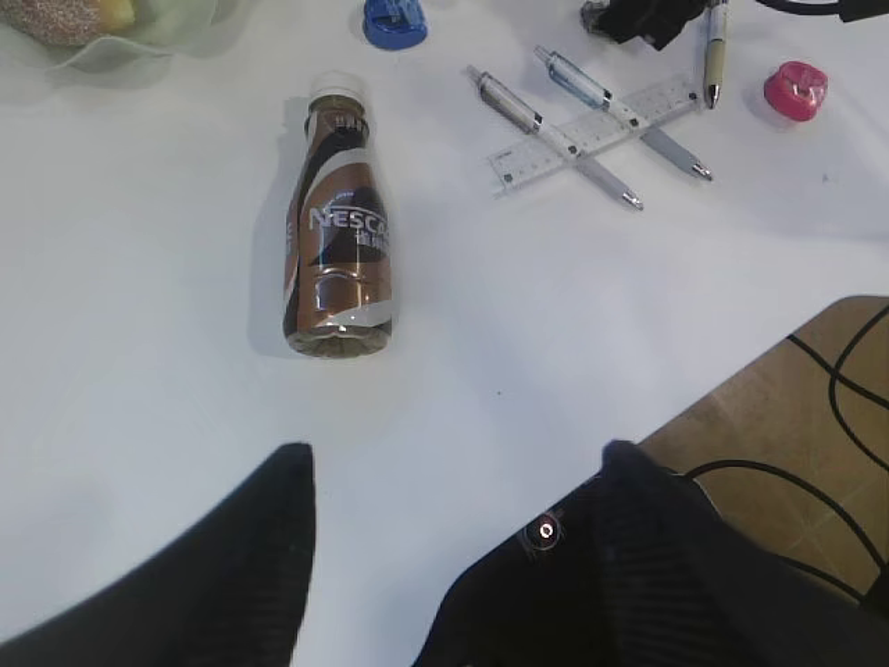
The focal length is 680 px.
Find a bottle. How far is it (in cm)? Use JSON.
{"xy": [338, 288], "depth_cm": 34.8}
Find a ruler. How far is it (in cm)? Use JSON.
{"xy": [520, 166], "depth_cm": 43.9}
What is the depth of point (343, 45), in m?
0.455
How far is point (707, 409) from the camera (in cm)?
113.8
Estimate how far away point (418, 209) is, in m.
0.429
